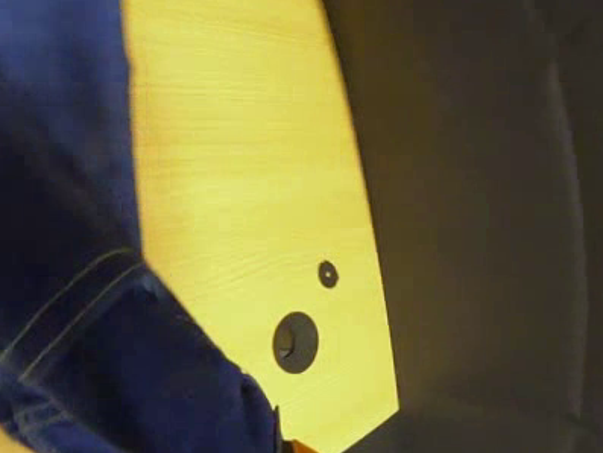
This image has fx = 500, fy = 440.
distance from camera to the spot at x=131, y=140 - 30.4 centimeters
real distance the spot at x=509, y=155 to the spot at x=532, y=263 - 9.7 centimeters
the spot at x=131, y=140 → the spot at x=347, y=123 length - 23.5 centimeters
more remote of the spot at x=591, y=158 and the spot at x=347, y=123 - The spot at x=347, y=123
